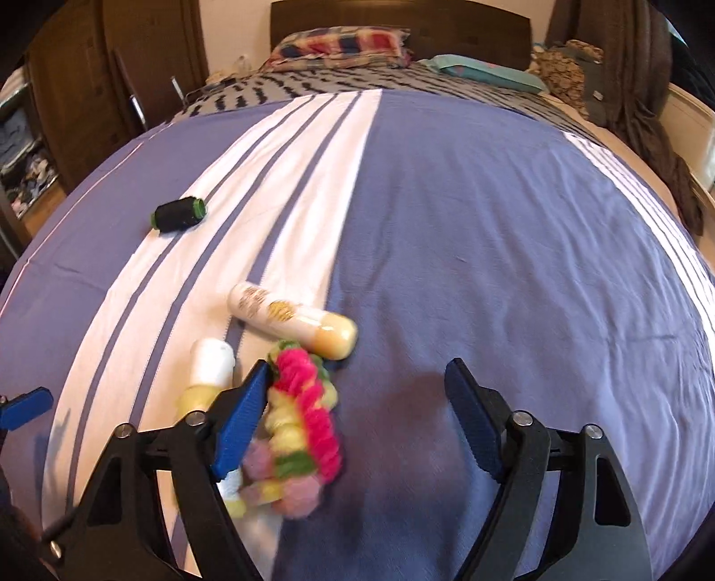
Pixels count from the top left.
Estimate the camera's range to the yellow bottle seen at (206, 380).
Answer: Estimated at 102mm.
Compute the depth of the cream bottle seen at (291, 320) in camera coordinates.
Answer: The camera is 124mm from the cream bottle seen at (291, 320).
For the log: distance between point (262, 201) and point (409, 202)?
Answer: That's roughly 124mm.
In three-dimensional space, how far apart are the cream bottle seen at (291, 320) and the yellow bottle seen at (206, 380)?
Answer: Roughly 48mm in a straight line.
From point (300, 422), how far is point (472, 270)?
Answer: It comes to 130mm.
